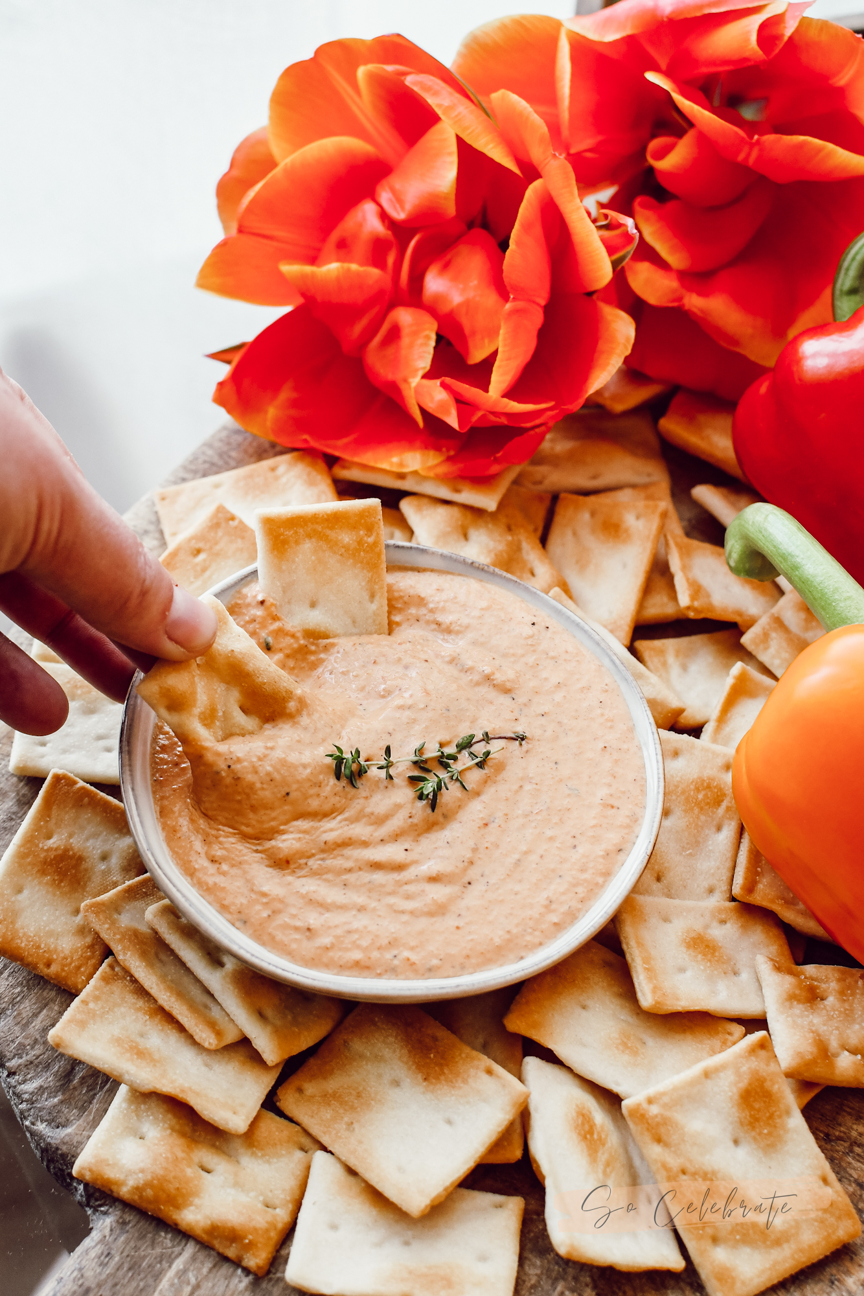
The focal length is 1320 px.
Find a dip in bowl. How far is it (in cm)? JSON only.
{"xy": [377, 833], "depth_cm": 29.7}
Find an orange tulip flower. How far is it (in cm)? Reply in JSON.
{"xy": [412, 269], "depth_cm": 36.9}
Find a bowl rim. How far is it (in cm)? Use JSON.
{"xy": [356, 983], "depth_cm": 27.6}
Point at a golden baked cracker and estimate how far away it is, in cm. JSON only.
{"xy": [403, 1101], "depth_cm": 28.4}
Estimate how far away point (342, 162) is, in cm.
36.9
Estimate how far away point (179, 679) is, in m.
0.289
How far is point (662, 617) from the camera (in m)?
0.380
